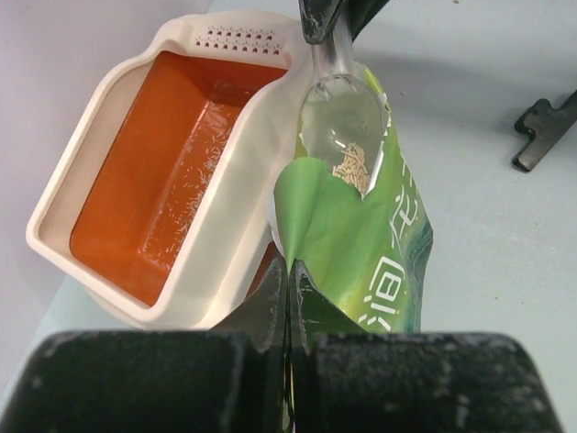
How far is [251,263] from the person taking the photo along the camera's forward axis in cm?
35.9

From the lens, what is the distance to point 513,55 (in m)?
0.414

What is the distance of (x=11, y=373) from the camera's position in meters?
0.604

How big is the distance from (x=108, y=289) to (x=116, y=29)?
0.410 metres

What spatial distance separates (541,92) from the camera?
392 millimetres

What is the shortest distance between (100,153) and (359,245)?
1.335 feet

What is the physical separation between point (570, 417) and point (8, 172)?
27.72 inches

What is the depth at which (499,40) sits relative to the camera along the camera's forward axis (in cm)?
42.5

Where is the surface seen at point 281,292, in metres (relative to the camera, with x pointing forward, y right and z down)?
(0.107, -0.002, 0.023)

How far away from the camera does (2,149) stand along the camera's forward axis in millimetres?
479

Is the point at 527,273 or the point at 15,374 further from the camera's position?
the point at 15,374

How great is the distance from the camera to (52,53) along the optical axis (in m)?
0.485

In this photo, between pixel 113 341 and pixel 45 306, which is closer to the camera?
pixel 113 341

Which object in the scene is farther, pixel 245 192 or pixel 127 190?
pixel 127 190

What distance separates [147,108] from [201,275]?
0.291m

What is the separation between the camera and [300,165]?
0.163m

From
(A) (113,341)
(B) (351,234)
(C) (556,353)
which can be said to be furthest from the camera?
(C) (556,353)

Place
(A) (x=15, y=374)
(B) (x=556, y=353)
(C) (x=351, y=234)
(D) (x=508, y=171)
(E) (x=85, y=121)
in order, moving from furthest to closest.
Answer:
(A) (x=15, y=374), (E) (x=85, y=121), (D) (x=508, y=171), (B) (x=556, y=353), (C) (x=351, y=234)

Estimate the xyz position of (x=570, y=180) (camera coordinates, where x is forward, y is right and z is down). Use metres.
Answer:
(0.359, 0.288, -0.037)

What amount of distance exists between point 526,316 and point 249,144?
318mm

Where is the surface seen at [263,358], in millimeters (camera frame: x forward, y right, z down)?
(43, -3, 17)

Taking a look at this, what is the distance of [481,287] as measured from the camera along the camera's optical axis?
36.7cm

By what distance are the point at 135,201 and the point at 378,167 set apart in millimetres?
432
